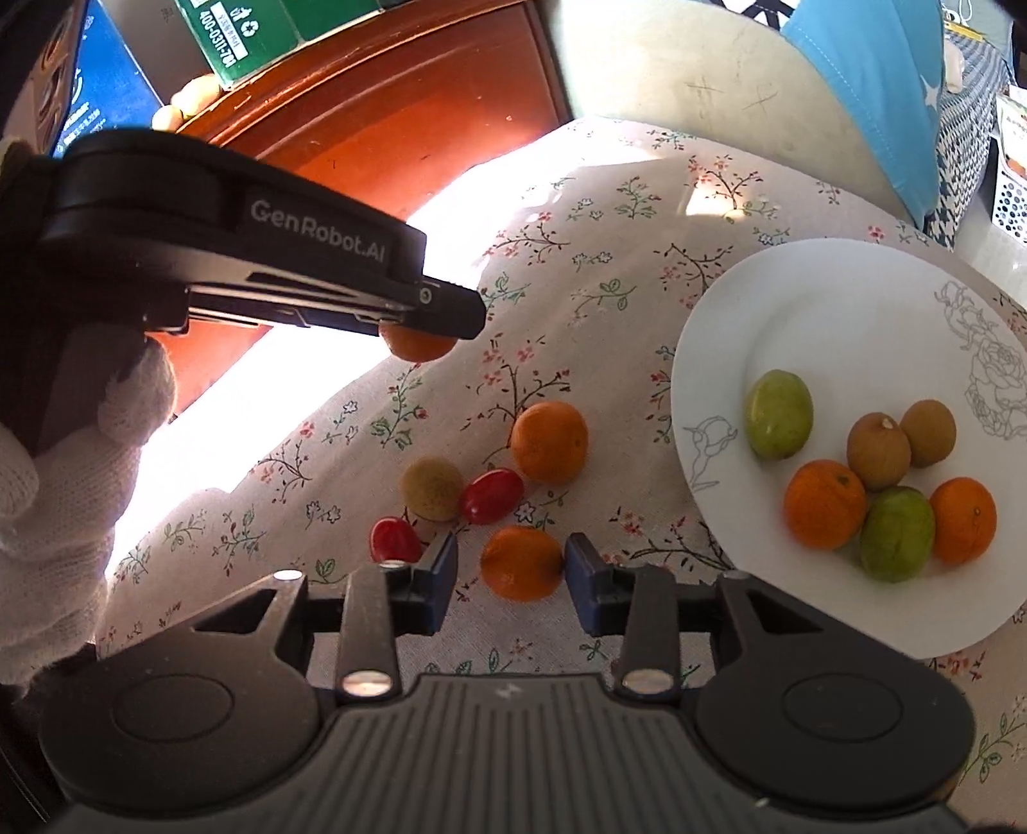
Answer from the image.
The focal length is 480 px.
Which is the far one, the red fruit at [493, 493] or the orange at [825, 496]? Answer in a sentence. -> For the red fruit at [493, 493] versus the orange at [825, 496], the deeper object is the red fruit.
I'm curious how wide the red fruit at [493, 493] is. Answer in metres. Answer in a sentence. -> A grasp on the red fruit at [493, 493] requires a jaw opening of about 0.019 m.
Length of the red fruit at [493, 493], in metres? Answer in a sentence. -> The longest measurement of the red fruit at [493, 493] is around 0.028 m.
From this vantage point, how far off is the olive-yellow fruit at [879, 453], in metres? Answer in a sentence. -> The distance from the camera to the olive-yellow fruit at [879, 453] is 0.130 m.
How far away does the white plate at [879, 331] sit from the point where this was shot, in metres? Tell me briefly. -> The depth of the white plate at [879, 331] is 0.176 m.
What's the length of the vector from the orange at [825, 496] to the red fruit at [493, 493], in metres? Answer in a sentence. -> The distance from the orange at [825, 496] to the red fruit at [493, 493] is 0.125 m.
